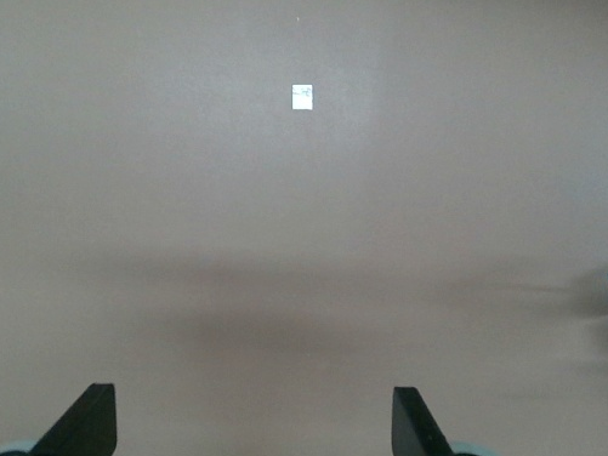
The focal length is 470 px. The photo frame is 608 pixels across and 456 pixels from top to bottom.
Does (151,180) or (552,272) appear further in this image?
(552,272)

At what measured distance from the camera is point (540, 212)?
0.62m

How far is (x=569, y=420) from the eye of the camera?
2.205 ft

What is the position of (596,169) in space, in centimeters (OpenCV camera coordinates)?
(37.9, -7.6, 61.8)

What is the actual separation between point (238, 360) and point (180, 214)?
208 mm

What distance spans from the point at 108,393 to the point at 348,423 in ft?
1.84

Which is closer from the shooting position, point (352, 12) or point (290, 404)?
point (352, 12)

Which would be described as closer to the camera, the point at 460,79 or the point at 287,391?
the point at 460,79

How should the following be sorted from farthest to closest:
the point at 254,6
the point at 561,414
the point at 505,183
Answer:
1. the point at 561,414
2. the point at 505,183
3. the point at 254,6

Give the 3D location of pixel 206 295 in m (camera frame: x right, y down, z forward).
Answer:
(-0.126, 0.087, 0.605)

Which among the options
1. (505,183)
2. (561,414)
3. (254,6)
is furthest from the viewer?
(561,414)

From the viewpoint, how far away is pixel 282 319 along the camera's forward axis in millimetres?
618

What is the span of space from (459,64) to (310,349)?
1.346 feet

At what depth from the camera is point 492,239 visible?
0.62 meters

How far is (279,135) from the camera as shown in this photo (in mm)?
580

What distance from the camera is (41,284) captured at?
58.6cm

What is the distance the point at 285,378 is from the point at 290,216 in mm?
219

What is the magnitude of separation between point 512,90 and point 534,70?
3.6 centimetres

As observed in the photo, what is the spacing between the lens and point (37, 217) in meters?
0.57

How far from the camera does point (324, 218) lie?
601 millimetres

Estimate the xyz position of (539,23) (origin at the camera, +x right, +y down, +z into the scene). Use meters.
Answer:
(0.291, -0.253, 0.583)

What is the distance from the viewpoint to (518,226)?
2.043ft

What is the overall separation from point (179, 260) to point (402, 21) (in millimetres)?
406
